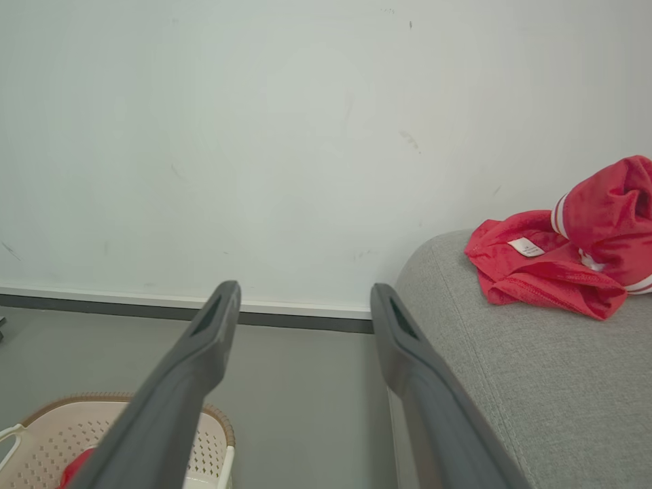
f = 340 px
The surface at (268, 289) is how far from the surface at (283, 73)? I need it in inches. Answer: 16.9 inches
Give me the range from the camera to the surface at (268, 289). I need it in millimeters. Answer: 739 millimeters
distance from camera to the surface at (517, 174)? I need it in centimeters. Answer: 58.8 centimeters
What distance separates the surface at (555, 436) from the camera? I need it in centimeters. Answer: 21.1 centimeters
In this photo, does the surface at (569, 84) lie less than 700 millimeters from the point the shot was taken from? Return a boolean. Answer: true
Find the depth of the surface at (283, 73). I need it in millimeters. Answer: 542 millimeters
